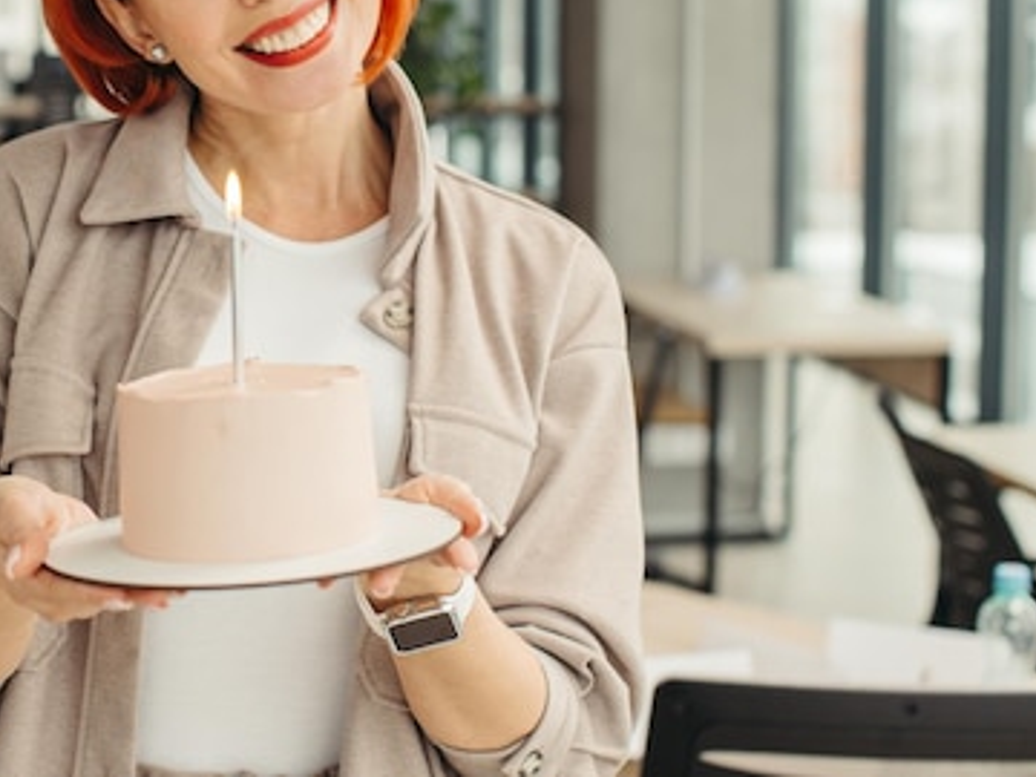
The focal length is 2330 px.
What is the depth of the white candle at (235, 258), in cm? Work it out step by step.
Endpoints: (232, 170), (237, 386)
Real size ≈ 10.7 cm
Apparent size = sqrt((237 - 232)^2 + (386 - 170)^2) = 216 px
Distance = focal length * real size / apparent size = 2330 * 10.7 / 216 = 115.4 cm
